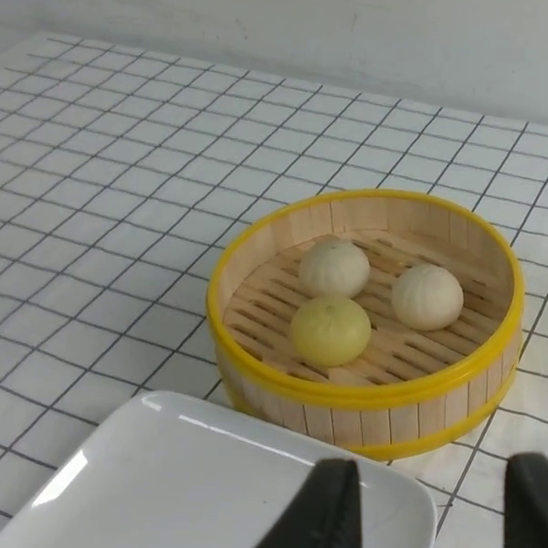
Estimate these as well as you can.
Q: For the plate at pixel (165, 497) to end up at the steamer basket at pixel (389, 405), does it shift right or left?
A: right
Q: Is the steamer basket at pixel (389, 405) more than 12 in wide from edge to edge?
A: No.
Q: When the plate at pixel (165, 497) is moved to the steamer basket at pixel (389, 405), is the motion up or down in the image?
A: up
